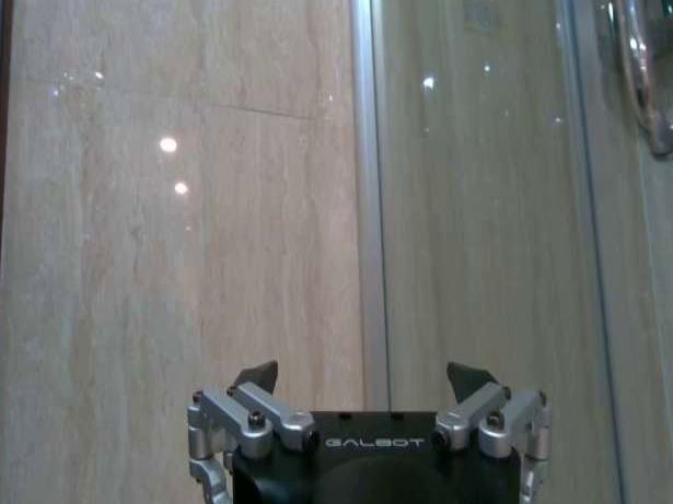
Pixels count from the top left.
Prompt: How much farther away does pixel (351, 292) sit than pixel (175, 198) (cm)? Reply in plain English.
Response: Around 8 cm, I think.

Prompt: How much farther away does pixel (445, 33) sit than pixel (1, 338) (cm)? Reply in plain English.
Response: Around 9 cm, I think.

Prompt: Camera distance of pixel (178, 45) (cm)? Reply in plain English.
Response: Maybe 57 cm.

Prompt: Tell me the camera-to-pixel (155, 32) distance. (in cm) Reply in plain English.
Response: The camera is 56 cm from pixel (155, 32).

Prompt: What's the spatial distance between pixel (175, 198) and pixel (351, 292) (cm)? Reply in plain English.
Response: 30 cm

